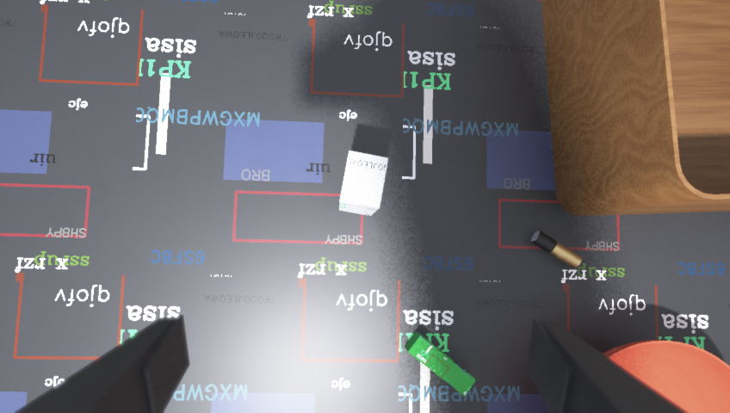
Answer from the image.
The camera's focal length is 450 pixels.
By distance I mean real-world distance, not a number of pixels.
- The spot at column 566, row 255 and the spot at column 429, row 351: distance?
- around 6.6in
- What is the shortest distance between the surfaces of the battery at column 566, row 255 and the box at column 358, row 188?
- around 6.5in
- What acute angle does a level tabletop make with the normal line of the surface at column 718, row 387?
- around 28°
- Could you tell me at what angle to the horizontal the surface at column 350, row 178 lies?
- around 0°
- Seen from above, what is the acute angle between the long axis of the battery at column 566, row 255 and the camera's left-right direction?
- around 32°
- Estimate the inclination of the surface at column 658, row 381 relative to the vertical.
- around 48°
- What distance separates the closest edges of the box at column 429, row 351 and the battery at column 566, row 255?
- around 5.6in
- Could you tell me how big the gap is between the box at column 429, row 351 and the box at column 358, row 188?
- around 4.8in
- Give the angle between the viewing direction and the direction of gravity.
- around 6°
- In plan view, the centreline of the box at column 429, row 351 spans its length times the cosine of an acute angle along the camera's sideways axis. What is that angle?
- around 38°
